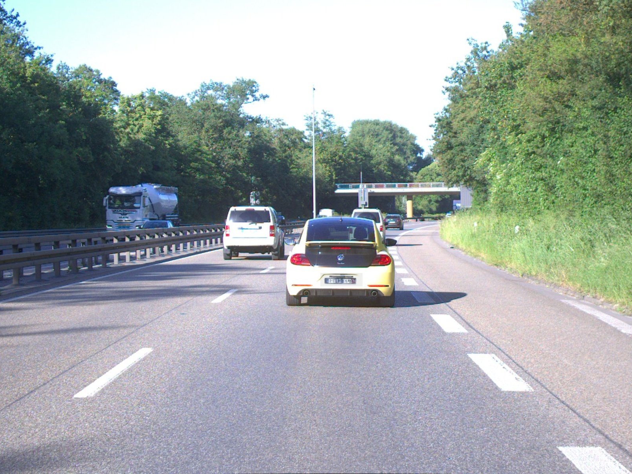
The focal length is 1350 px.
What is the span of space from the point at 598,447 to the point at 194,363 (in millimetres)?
5552

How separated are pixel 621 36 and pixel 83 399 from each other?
127 ft

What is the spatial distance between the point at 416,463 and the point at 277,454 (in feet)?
2.90

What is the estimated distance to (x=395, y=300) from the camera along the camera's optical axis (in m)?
21.1

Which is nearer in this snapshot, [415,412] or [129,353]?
[415,412]

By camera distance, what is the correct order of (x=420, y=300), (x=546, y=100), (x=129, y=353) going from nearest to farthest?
(x=129, y=353) < (x=420, y=300) < (x=546, y=100)

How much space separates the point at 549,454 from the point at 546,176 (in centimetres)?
5094

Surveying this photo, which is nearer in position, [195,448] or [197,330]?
[195,448]

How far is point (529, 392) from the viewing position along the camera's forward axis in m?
11.7

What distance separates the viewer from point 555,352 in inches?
588

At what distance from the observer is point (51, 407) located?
1045 centimetres

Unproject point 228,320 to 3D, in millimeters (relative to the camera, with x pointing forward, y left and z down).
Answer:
(18854, 1218, 1153)

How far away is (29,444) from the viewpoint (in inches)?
348

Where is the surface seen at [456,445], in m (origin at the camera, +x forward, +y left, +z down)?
(8.99, -0.93, 1.38)

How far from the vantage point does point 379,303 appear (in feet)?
67.4

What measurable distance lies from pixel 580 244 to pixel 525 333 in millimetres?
16296

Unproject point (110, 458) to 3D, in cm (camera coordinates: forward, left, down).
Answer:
(830, 126, 134)

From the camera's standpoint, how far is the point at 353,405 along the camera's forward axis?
1078cm

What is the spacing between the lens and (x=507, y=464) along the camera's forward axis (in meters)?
8.29

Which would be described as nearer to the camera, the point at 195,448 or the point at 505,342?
the point at 195,448

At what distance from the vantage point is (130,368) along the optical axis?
42.8 ft

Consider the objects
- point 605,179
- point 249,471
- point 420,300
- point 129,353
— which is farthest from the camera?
point 605,179

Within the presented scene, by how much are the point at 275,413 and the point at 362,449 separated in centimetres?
163
